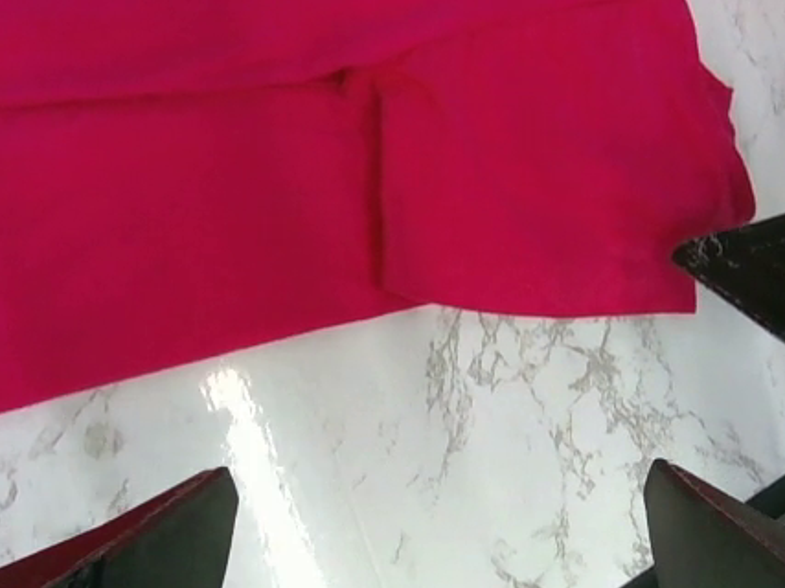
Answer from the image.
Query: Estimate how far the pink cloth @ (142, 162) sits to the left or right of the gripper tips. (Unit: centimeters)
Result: left 10.5 cm
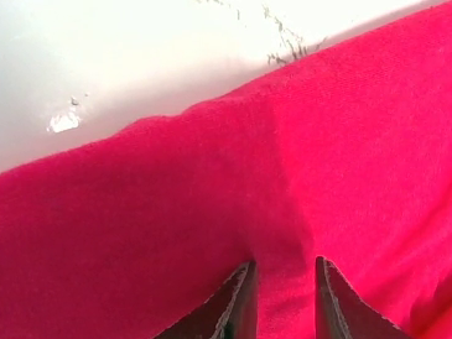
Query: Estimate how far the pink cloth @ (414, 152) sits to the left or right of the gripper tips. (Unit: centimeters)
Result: right 4.8 cm
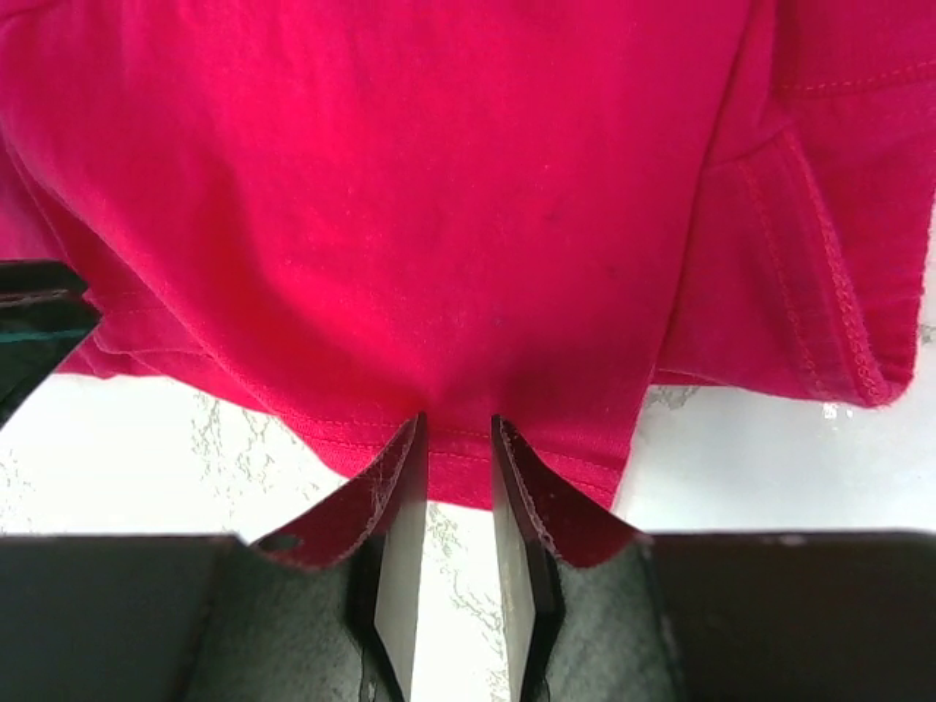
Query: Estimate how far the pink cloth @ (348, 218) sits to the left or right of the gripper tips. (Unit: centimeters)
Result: left 2.7 cm
